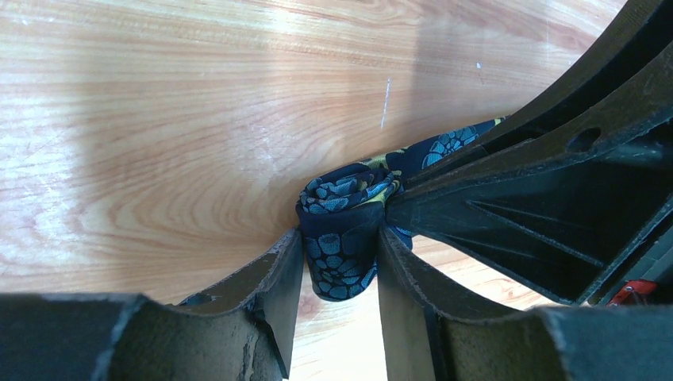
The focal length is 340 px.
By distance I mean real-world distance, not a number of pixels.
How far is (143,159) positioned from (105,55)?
1.29 inches

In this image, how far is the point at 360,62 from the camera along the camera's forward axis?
0.501ft

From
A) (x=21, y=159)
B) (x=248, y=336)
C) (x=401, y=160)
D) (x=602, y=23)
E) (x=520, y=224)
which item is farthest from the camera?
(x=602, y=23)

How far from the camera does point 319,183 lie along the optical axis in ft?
0.482

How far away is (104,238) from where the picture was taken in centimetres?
11.3

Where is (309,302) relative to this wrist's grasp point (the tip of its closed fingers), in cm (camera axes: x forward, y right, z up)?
(1.5, -1.4, -3.5)

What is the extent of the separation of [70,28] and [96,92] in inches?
0.70

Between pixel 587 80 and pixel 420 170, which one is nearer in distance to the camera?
pixel 587 80

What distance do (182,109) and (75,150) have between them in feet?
0.111

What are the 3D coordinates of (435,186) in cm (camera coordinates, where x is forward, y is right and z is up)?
(13.4, 3.6, 0.3)

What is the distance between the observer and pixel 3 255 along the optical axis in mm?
100

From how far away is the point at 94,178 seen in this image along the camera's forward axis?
10.8 centimetres

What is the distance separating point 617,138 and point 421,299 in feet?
0.222

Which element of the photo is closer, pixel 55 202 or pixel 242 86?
pixel 55 202

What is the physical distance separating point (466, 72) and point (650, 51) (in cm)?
9.7

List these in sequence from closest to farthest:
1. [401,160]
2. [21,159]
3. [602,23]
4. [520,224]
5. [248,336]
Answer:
[248,336], [21,159], [520,224], [401,160], [602,23]

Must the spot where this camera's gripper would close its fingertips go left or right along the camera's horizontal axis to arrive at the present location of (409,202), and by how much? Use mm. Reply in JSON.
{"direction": "right", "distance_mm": 29}

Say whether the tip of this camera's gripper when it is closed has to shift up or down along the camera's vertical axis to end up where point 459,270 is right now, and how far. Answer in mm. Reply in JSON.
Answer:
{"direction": "down", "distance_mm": 33}

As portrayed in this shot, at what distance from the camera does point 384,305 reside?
0.393 feet

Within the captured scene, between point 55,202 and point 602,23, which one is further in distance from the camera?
point 602,23

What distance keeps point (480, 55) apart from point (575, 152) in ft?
0.390

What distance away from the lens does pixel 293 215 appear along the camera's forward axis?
150mm

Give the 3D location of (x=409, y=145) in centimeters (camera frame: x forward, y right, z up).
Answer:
(17.3, 3.3, 2.4)

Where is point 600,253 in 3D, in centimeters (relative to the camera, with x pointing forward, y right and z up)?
(11.3, 8.6, -2.0)

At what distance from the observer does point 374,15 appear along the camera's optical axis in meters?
0.152

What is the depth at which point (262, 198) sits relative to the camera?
14.1cm

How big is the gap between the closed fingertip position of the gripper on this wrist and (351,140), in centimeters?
4.4
